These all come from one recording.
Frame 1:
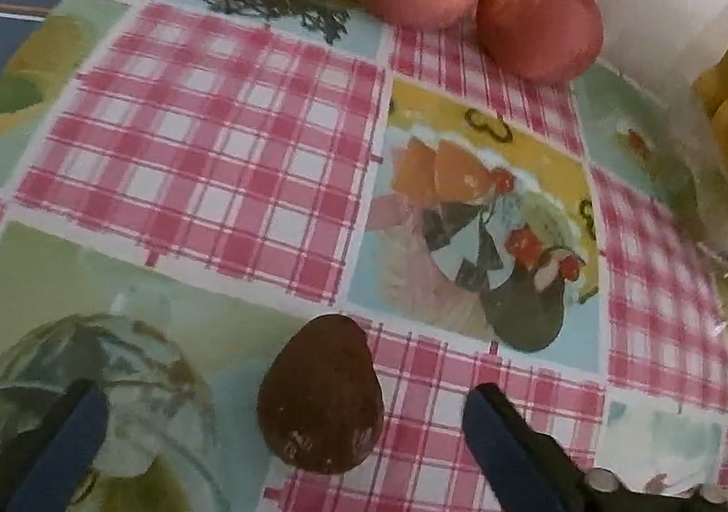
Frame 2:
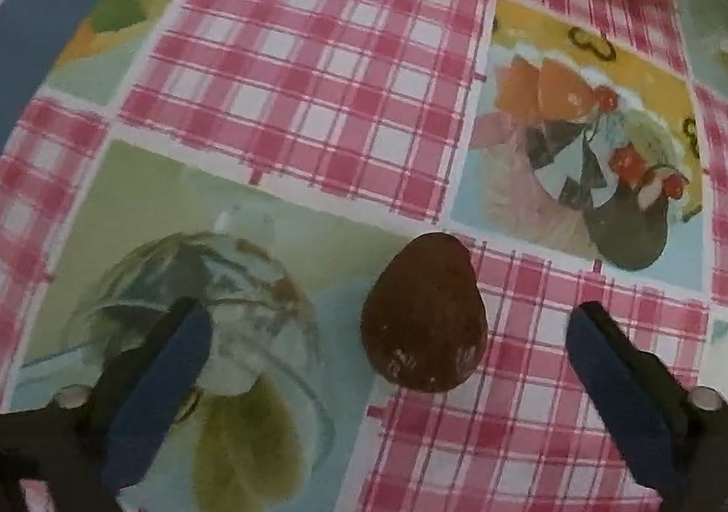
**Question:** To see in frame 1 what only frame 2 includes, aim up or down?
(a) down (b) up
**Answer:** a

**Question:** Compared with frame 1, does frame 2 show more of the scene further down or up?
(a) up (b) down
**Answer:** b

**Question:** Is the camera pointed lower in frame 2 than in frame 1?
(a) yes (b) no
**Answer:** a

